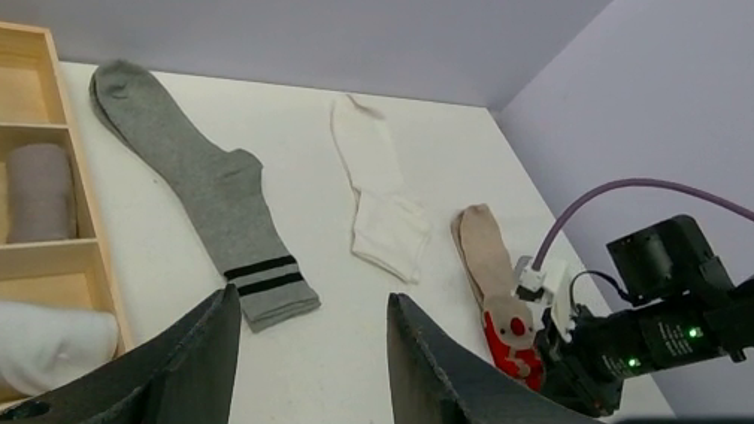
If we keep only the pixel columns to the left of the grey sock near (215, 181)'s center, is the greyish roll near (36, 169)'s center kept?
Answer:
yes
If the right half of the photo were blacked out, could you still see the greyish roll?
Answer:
yes
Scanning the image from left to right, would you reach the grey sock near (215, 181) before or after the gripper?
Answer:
before
